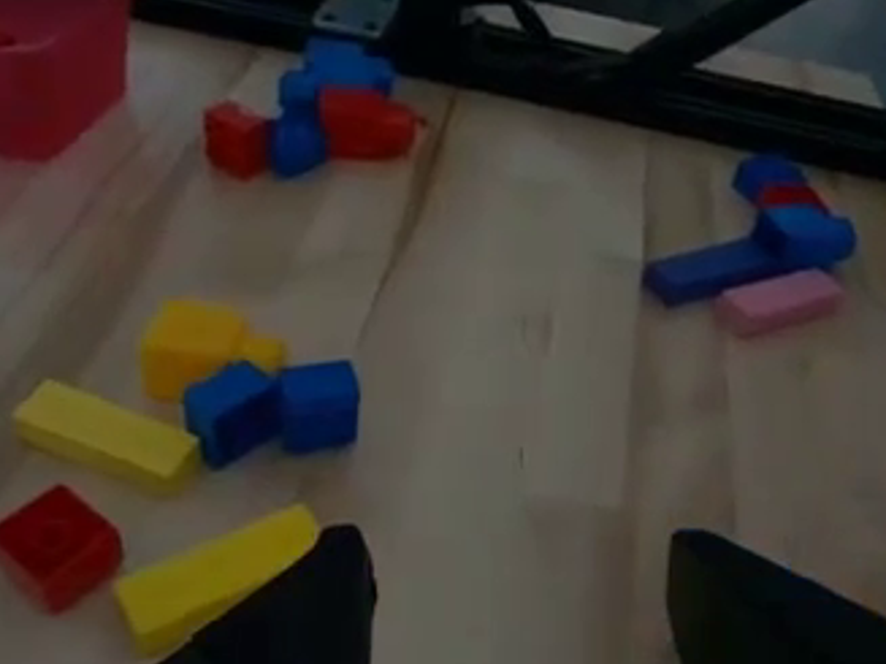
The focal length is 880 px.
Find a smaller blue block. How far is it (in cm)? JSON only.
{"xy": [803, 234], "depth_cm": 49.5}
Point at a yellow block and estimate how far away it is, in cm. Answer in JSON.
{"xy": [74, 424], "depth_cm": 35.1}
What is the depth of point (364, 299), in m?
0.449
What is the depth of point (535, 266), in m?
0.490
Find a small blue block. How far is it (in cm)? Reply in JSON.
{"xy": [231, 402], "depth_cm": 34.6}
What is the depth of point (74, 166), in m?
0.493
